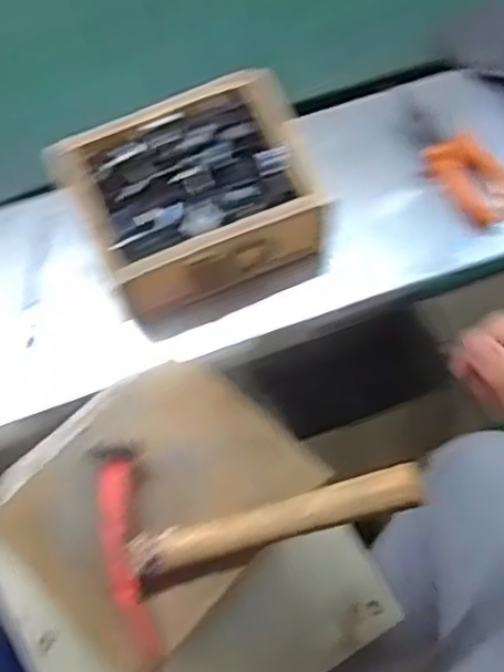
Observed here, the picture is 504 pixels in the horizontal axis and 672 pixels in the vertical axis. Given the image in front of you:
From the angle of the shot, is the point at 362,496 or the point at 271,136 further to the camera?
the point at 271,136

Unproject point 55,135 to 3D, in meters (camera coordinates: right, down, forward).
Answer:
(-0.203, -0.207, 0.759)

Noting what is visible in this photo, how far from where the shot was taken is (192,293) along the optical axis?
0.57 m

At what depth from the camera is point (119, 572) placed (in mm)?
435

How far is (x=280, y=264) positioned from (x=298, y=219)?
1.73 inches

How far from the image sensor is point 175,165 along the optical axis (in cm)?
58.3

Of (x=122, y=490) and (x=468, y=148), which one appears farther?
(x=468, y=148)

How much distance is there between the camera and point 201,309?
592mm

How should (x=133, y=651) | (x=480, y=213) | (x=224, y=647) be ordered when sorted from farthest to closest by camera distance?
(x=480, y=213), (x=224, y=647), (x=133, y=651)

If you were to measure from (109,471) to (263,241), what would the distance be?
22.1cm

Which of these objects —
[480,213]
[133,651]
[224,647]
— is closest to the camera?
[133,651]

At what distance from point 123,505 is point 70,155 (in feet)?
0.93

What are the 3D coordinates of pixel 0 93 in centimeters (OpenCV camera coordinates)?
(-24.9, -24.0, 73.1)

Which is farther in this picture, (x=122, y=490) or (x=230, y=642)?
(x=230, y=642)

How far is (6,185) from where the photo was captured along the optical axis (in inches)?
28.30

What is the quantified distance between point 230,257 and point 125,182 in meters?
0.11

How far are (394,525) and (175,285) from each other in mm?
308

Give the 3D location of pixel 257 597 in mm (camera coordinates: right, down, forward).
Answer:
(4, 210, 557)

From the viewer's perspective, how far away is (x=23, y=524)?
44.5 centimetres

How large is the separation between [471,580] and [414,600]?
61mm

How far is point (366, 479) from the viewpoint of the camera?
0.46 metres

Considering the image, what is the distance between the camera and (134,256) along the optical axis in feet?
1.78

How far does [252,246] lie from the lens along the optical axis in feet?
1.85
